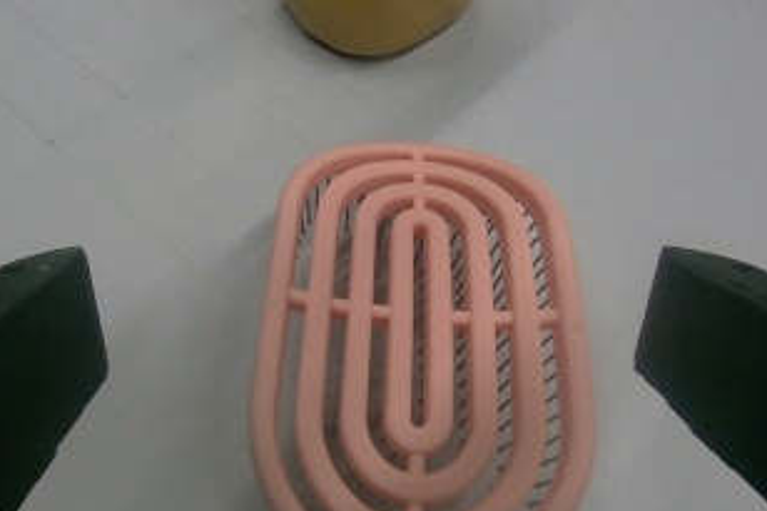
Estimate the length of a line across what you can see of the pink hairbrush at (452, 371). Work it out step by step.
True size ≈ 7.2 cm
Edge pixels: (257, 371), (586, 371)
Size in the image = 586 - 257 = 329 px
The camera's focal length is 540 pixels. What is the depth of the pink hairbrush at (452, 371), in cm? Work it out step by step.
Distance = focal length · true size / size in the image = 540 · 7.2 / 329 = 11.8 cm
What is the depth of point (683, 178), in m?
0.191
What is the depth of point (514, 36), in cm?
21.9
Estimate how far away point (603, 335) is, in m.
0.162
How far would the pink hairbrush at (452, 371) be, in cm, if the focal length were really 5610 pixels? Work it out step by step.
Distance = focal length · true size / size in the image = 5610 · 7.2 / 329 = 122.8 cm
